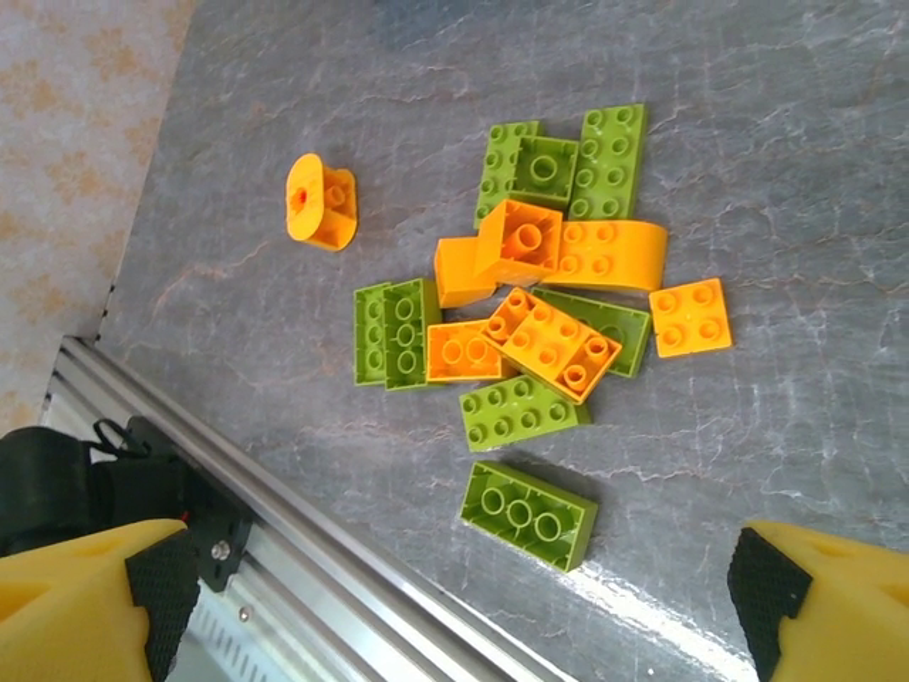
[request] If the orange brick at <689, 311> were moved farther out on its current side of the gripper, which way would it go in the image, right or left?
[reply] right
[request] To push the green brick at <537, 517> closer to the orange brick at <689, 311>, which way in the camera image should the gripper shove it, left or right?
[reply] right
